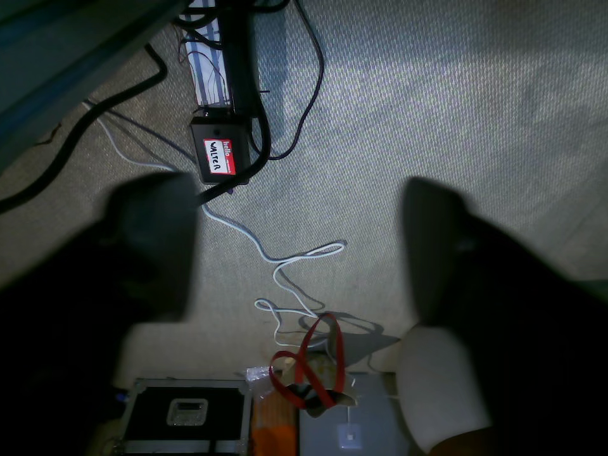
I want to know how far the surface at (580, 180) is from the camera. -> 0.810m.
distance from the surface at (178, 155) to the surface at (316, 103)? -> 0.313m.
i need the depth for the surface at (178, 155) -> 0.737m.
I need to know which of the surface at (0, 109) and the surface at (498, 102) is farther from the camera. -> The surface at (498, 102).
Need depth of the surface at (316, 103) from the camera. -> 0.669m.
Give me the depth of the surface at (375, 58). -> 0.614m.
